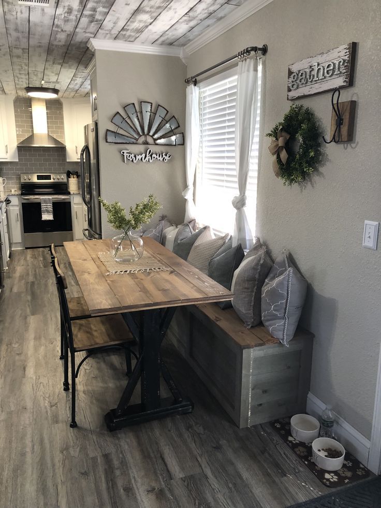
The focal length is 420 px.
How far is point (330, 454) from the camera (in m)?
2.168
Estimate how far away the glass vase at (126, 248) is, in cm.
298.8
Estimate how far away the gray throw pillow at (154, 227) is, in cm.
440.2
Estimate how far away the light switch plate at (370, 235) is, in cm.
202.5
